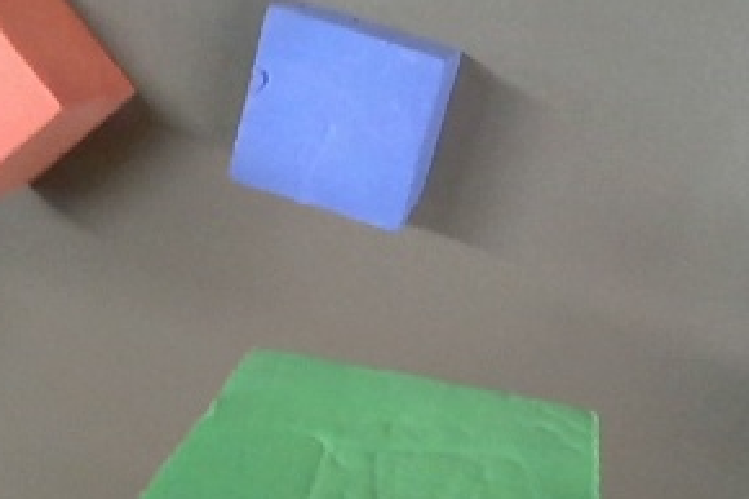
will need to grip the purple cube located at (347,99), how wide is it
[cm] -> Best guess: 6.2 cm.
